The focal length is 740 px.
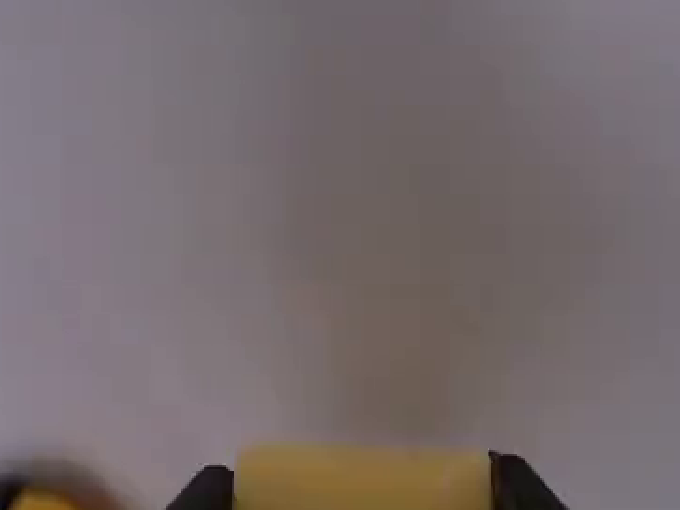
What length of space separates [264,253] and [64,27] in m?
0.049

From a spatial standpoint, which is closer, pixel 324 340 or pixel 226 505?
pixel 226 505

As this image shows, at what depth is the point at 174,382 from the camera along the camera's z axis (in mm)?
146

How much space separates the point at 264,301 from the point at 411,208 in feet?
0.108

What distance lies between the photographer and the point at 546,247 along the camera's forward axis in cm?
12.7

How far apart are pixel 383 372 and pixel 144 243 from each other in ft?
0.166

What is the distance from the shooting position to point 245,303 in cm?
13.7

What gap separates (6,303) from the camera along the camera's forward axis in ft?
0.462

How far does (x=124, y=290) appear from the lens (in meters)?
0.137

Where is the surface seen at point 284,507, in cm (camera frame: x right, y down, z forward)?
(-0.6, 2.9, 8.5)

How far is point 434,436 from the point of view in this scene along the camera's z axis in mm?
147

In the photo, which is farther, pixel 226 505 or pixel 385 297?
pixel 385 297

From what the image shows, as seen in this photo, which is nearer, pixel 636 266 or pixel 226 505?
pixel 226 505

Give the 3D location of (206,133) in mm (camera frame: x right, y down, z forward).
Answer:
(-22, -20, 122)

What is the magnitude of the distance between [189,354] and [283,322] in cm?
2.0

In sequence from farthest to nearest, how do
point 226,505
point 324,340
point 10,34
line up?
1. point 324,340
2. point 10,34
3. point 226,505

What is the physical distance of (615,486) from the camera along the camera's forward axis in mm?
149

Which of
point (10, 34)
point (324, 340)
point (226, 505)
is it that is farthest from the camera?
point (324, 340)

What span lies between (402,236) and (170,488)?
0.077m

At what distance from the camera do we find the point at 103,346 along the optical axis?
14.4 cm

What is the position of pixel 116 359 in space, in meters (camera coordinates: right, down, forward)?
(-0.043, 0.020, 0.145)

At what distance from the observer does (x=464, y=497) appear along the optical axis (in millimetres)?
85

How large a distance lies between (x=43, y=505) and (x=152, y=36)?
9.5 centimetres
